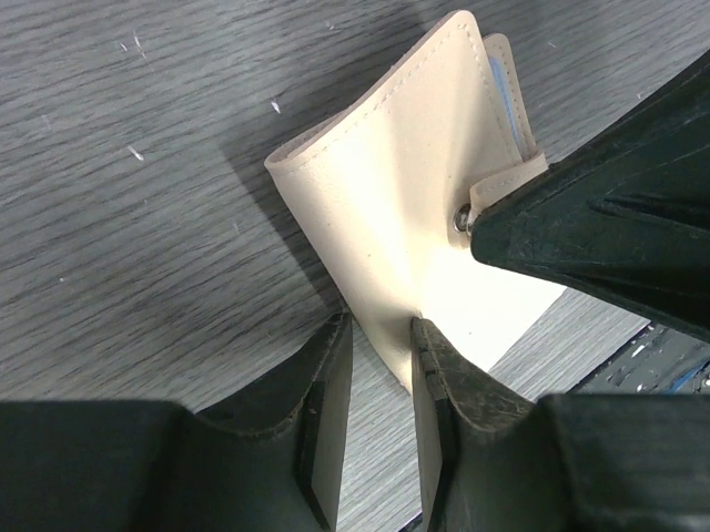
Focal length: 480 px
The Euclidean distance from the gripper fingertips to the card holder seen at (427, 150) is 0.056 metres.
